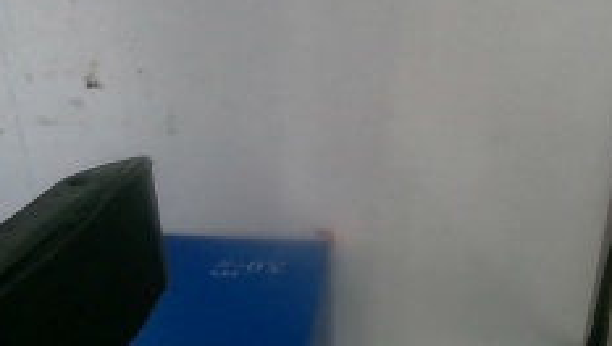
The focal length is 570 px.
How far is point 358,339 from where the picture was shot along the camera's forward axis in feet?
1.065

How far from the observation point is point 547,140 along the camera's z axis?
0.876ft

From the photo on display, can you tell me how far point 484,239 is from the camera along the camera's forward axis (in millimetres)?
291

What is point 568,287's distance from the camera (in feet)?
0.968

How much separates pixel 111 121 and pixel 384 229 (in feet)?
0.480

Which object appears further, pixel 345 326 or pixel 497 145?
pixel 345 326

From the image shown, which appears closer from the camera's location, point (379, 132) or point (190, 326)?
point (190, 326)

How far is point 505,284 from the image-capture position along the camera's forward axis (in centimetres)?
30.0

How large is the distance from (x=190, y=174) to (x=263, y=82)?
6.3cm

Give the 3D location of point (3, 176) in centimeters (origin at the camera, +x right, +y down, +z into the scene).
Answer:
(-15.2, 0.2, 31.4)

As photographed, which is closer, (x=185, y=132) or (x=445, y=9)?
(x=445, y=9)

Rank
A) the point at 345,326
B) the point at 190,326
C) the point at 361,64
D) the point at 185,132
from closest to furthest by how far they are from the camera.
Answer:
the point at 190,326 → the point at 361,64 → the point at 185,132 → the point at 345,326

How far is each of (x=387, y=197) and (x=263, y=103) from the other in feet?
0.255

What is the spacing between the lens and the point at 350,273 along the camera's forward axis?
1.015ft

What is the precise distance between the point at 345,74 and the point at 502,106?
0.077m

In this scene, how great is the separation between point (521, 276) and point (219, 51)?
19.4cm

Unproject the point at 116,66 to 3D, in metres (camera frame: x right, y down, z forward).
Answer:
(-0.088, -0.051, 0.283)

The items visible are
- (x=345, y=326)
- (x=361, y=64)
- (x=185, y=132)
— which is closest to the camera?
(x=361, y=64)

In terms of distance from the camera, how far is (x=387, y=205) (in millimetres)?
291

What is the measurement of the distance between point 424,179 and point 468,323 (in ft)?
0.301

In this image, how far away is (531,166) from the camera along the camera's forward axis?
0.273 m

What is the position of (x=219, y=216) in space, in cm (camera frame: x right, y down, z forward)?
(-4.4, 2.2, 30.6)

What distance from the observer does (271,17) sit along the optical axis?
26.4 cm
